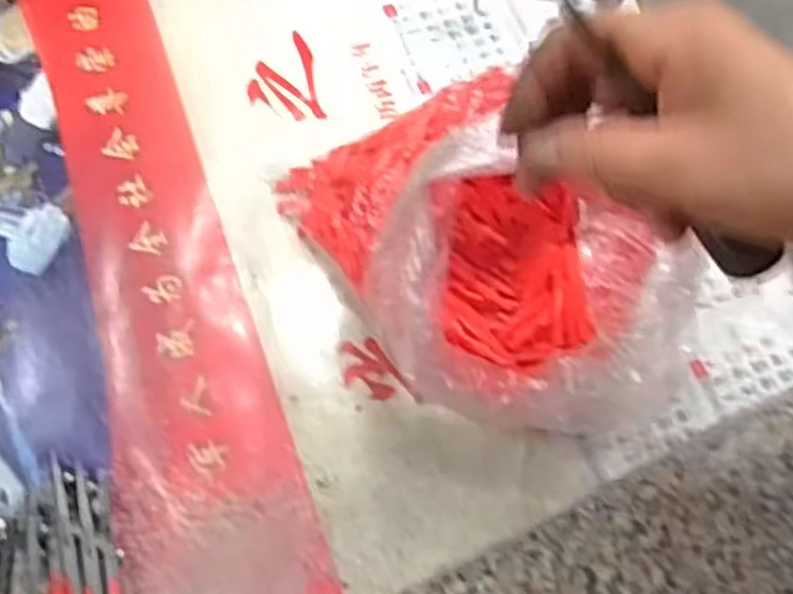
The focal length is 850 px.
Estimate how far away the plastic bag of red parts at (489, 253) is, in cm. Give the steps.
Edge pixels: (405, 112), (627, 424)
Real size ≈ 17.3 cm
Size in pixels = √((627 - 405)² + (424 - 112)²) = 383 px
Depth = focal length × real size / size in pixels = 850 × 17.3 / 383 = 38.4 cm
